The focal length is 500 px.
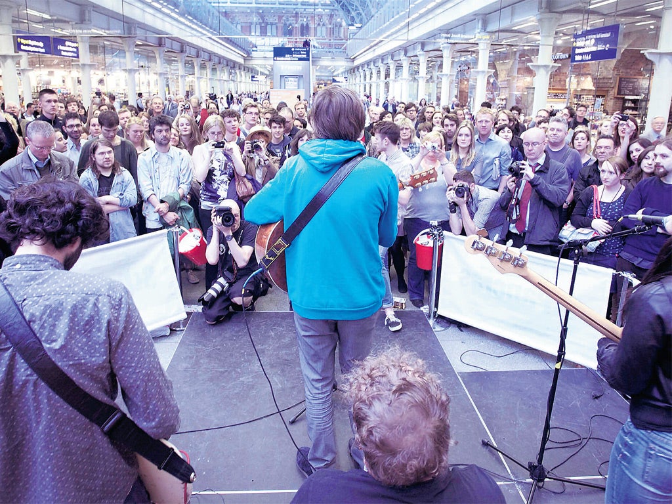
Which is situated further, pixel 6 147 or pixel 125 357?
pixel 6 147

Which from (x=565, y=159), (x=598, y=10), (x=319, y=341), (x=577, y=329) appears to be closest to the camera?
(x=319, y=341)

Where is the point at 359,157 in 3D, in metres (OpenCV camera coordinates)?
(0.10, -0.40, 2.10)

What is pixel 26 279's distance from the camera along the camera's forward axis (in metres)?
1.26

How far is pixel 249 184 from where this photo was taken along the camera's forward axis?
14.3 feet

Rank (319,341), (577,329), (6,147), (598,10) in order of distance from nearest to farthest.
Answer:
(319,341) → (577,329) → (6,147) → (598,10)

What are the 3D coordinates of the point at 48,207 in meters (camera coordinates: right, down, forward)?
(-0.76, -0.12, 1.33)

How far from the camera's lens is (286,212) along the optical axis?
2145 millimetres

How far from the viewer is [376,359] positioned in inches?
54.0

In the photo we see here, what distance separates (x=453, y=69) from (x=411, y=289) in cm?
1870

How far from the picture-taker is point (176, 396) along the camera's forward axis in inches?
128

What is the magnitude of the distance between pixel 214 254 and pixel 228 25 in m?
12.9

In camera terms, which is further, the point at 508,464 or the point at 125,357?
the point at 508,464

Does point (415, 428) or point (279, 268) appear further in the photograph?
point (279, 268)

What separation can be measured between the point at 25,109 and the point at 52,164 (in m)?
10.4

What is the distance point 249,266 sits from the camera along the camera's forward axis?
15.3 feet

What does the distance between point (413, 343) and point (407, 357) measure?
2.76 metres

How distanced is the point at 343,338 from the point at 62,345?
51.7 inches

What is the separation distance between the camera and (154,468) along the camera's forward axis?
5.09 ft

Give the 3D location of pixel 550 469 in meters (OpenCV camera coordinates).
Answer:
(1.14, 1.15, 2.65)

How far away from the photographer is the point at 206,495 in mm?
2459

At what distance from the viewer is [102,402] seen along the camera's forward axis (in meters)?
1.35

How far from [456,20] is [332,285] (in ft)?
50.0
